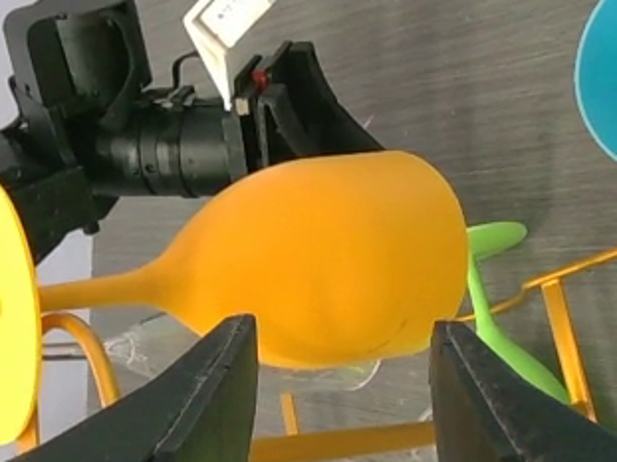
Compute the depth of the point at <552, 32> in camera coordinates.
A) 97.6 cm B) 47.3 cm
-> B
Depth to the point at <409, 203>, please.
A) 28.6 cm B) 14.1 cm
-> A
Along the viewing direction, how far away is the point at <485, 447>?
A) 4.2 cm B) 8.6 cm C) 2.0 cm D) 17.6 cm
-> B
